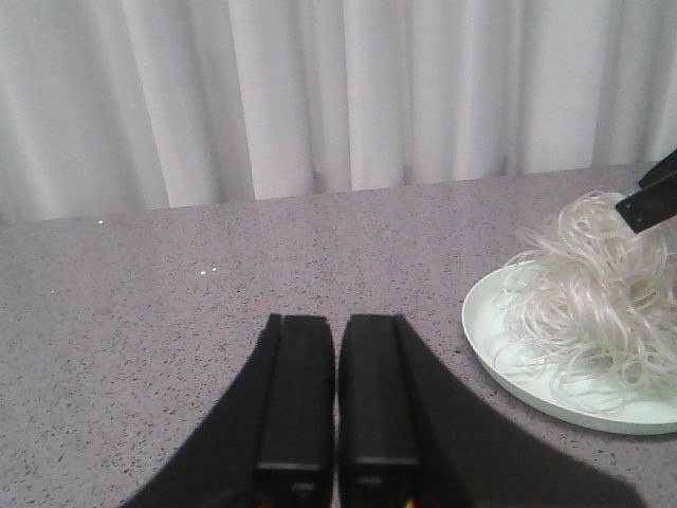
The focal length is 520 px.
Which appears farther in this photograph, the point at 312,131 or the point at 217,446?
the point at 312,131

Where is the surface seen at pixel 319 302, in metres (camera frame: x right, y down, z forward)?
(-0.017, 0.064, 0.463)

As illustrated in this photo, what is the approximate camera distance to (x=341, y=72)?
2.120ft

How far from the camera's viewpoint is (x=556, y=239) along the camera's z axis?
367 millimetres

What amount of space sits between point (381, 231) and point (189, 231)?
0.231m

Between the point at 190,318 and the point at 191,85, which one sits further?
the point at 191,85

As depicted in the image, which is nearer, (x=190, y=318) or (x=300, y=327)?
(x=300, y=327)

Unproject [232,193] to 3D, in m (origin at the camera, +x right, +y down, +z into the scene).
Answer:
(-0.148, -0.051, 0.715)

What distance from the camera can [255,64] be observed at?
2.010 ft

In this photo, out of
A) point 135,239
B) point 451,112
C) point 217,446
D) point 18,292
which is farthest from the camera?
point 451,112

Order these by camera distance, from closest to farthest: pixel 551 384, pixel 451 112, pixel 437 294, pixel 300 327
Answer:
1. pixel 300 327
2. pixel 551 384
3. pixel 437 294
4. pixel 451 112

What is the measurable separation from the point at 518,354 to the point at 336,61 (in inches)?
16.53

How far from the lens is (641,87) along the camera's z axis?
67.0 centimetres

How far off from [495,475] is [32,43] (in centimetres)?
71.5

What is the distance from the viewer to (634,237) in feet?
1.152

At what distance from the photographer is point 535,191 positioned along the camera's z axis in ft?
2.092

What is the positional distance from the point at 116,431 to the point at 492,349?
26.5 cm

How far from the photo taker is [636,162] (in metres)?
0.697

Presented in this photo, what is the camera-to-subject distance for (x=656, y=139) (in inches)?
26.88

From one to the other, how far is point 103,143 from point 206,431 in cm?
69.2

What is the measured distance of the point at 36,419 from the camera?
1.193ft

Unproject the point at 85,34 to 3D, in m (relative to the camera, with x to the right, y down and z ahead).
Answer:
(-0.303, -0.234, 0.624)

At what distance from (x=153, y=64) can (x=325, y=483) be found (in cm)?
62.4
